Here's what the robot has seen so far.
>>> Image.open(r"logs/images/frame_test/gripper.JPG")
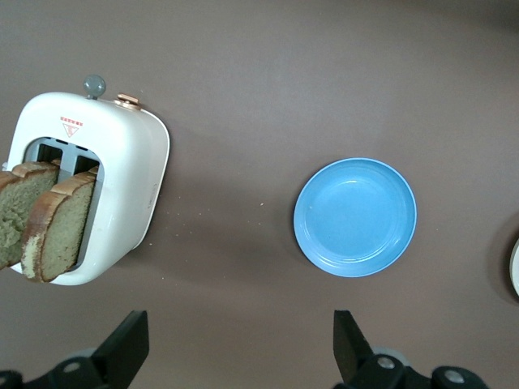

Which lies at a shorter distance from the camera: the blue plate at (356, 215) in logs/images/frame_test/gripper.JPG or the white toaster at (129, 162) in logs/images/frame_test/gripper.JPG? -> Going with the white toaster.
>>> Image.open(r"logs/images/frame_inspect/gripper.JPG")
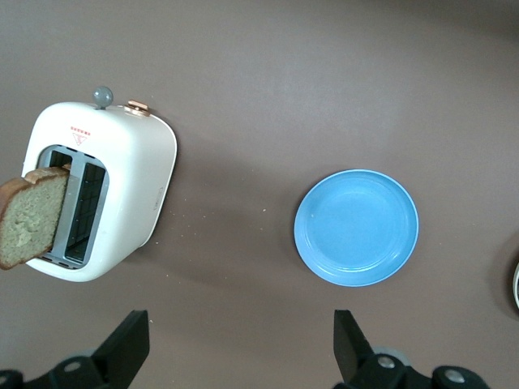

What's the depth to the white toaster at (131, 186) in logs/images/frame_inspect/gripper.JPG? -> I'd say 38.2cm.
